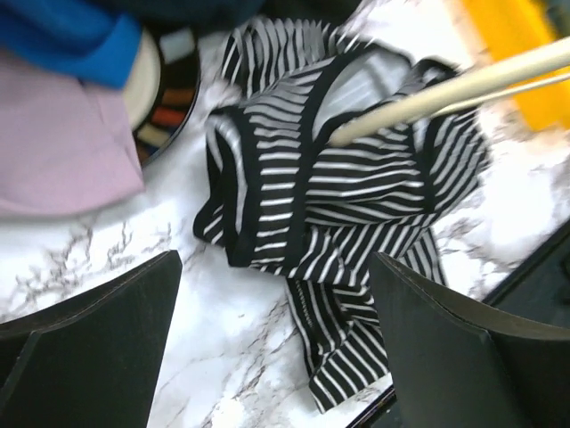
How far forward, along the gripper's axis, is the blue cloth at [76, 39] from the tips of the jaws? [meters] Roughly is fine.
0.17 meters.
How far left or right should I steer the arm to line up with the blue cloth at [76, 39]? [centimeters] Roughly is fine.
14 centimeters to the left.
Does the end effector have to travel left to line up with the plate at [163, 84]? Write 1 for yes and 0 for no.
1
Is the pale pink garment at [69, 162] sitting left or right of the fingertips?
Left.
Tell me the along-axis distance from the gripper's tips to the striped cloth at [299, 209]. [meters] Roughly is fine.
0.07 meters.
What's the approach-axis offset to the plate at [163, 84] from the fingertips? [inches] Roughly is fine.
7 inches.
